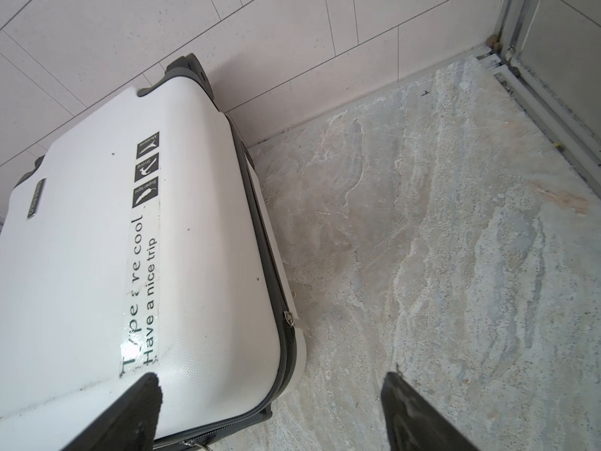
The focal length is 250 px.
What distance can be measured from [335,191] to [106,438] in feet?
1.285

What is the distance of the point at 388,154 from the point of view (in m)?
0.424

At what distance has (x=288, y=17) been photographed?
0.407 m

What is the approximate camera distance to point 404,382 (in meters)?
0.087

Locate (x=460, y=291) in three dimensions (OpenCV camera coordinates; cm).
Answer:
(17.4, 7.0, 30.6)

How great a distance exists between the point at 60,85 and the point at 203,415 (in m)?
0.567

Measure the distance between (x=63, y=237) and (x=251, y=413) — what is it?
0.232 m

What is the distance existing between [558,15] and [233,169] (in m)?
0.481

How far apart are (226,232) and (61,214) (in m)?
0.193

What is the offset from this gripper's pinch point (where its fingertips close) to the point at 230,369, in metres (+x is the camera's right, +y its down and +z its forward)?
(-0.030, 0.029, 0.061)

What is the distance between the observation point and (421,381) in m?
0.274

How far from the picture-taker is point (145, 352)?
0.453 feet

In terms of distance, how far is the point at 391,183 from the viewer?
1.303 feet

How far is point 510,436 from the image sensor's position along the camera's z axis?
0.789ft

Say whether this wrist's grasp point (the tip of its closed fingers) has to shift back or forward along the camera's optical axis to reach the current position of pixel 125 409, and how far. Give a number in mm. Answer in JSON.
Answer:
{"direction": "back", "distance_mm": 25}

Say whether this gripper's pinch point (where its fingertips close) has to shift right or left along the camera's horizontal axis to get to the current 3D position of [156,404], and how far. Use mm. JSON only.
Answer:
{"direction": "left", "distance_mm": 36}

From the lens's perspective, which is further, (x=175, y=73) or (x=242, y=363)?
(x=175, y=73)

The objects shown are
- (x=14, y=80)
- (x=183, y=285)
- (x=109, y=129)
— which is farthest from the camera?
(x=14, y=80)

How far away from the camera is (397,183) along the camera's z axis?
1.295ft

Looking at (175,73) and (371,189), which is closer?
(175,73)

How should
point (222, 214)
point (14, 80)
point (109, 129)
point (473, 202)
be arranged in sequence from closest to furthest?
1. point (222, 214)
2. point (109, 129)
3. point (473, 202)
4. point (14, 80)

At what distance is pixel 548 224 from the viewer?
317 mm

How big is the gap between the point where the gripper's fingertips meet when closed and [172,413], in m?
0.090

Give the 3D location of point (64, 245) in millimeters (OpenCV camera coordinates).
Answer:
(-222, 17, 206)

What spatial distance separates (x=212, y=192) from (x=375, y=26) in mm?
403

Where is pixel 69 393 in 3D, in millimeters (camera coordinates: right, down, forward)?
(-153, 103, 139)

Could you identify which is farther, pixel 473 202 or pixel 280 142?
pixel 280 142
